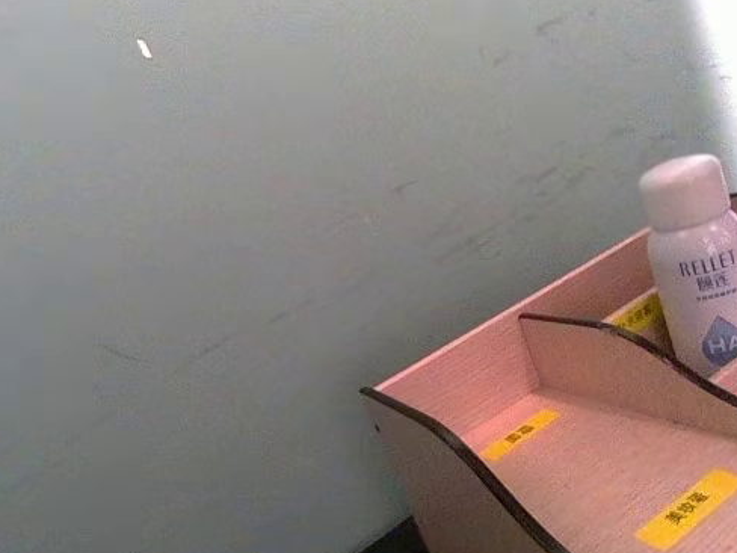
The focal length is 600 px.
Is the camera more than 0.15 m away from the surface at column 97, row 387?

yes

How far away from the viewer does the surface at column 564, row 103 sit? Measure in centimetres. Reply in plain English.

The surface at column 564, row 103 sits 45 cm from the camera.

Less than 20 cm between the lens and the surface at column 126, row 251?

no

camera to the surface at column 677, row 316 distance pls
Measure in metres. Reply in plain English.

The estimated depth of the surface at column 677, row 316 from the camera is 0.33 m.

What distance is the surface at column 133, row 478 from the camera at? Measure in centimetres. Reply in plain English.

The distance from the camera to the surface at column 133, row 478 is 37 cm.

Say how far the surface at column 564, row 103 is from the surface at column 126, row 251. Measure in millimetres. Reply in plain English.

The surface at column 126, row 251 lies at a distance from the surface at column 564, row 103 of about 325 mm.

